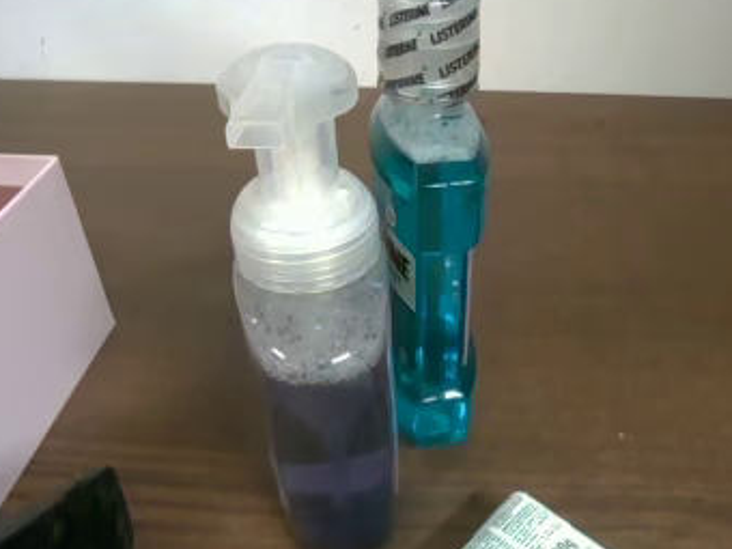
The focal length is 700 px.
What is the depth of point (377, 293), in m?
0.202
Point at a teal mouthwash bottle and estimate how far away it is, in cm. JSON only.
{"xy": [431, 162], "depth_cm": 21.1}
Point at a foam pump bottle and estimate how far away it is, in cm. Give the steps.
Pixel: (311, 287)
Edges: (239, 310), (387, 295)
Apparent size = √((387 - 239)² + (310 - 295)²) = 149 px
True size ≈ 4.1 cm
Depth = focal length × true size / apparent size = 700 × 4.1 / 149 = 19.3 cm
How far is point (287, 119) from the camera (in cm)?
16.5
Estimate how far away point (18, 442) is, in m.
0.267
